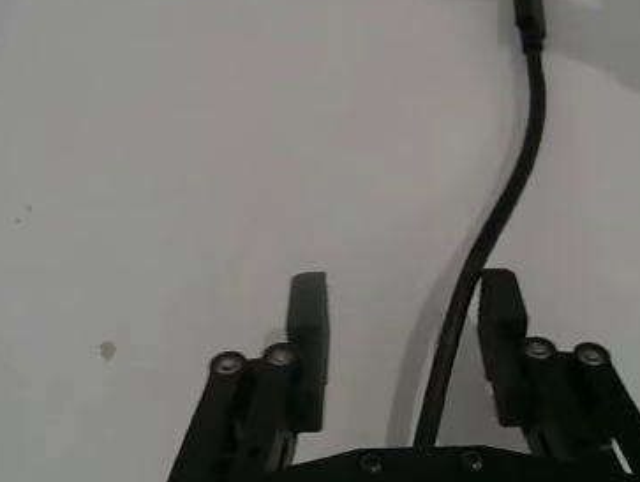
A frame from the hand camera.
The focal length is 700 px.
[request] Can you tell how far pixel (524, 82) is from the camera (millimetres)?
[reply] 227 mm
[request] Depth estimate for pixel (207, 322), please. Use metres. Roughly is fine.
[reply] 0.21 m
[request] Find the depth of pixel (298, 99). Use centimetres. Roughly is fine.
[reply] 24 cm
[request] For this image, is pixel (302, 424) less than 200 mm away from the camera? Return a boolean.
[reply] true
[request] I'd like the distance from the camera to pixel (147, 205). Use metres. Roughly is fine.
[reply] 0.23 m
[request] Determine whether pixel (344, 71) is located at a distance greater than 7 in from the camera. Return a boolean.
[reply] true
